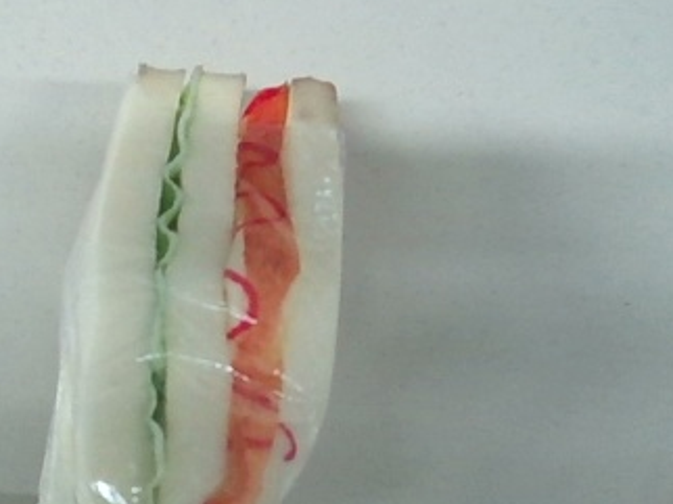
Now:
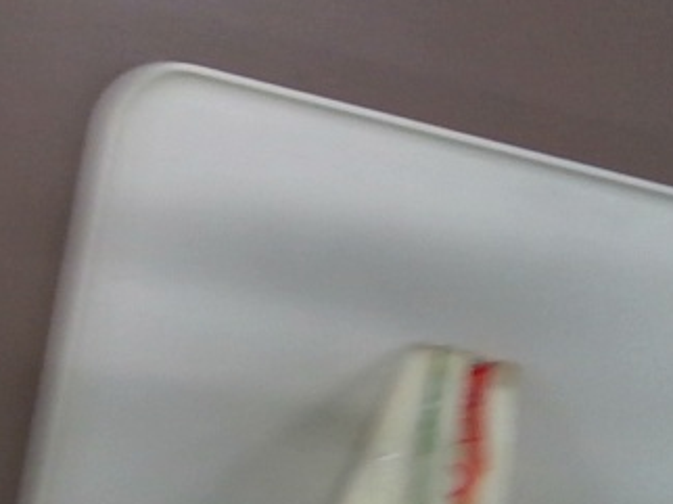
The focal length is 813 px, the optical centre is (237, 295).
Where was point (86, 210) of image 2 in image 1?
out of view
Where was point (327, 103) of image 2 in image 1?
out of view
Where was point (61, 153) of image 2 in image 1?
out of view
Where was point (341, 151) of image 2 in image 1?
out of view
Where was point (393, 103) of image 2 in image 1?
out of view
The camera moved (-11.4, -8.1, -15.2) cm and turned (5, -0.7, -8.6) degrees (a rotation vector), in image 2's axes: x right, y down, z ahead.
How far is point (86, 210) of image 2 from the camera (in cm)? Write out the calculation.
Same point in image 1: out of view, so can't triangulate
Depth by eye ≈ 36.4 cm
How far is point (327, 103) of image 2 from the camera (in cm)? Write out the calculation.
Same point in image 1: out of view, so can't triangulate
Depth by eye ≈ 34.3 cm
